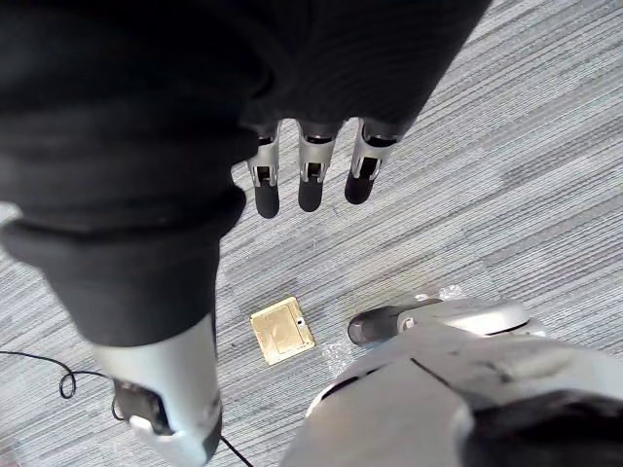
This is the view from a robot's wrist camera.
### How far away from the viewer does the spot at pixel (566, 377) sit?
112mm

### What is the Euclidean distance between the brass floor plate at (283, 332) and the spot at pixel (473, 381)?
537mm

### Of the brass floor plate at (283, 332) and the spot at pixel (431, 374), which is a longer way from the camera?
the brass floor plate at (283, 332)

